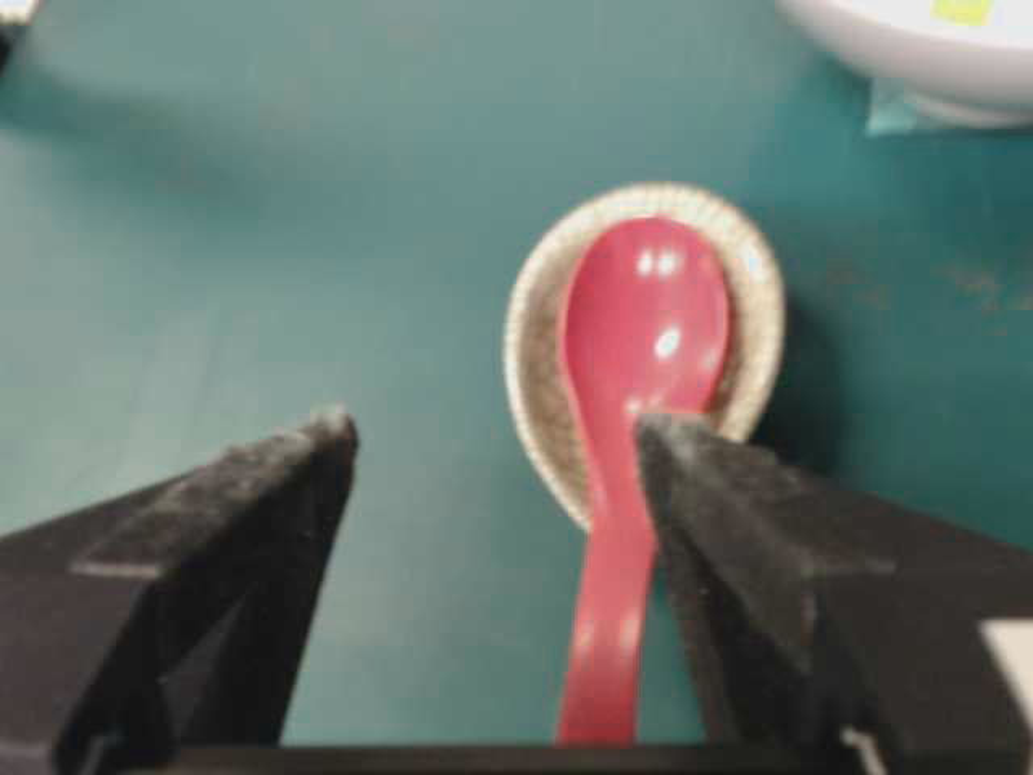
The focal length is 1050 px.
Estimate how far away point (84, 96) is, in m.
0.382
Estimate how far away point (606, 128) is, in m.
0.318
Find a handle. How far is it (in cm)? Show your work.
Position in the image: (601, 693)
Edges: (576, 612), (643, 622)
Span in pixels = √((643 - 576)² + (622 - 612)²) = 68 px
True span ≈ 1.4 cm
Distance = focal length · true span / span in pixels = 1050 · 1.4 / 68 = 21.6 cm
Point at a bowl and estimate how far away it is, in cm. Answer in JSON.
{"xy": [959, 55], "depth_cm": 21.5}
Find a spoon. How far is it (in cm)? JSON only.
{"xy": [643, 323], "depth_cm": 26.1}
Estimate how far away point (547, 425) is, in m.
0.257
